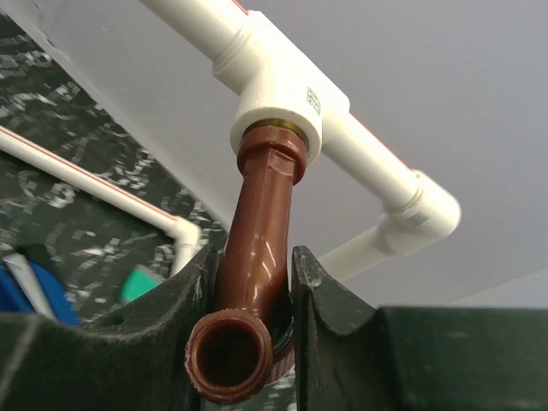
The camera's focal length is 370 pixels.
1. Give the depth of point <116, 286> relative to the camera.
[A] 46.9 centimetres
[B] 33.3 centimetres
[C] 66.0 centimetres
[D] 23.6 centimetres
[A]
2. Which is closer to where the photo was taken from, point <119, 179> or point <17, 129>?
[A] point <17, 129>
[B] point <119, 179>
[A]
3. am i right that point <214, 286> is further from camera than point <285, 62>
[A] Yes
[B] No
[B]
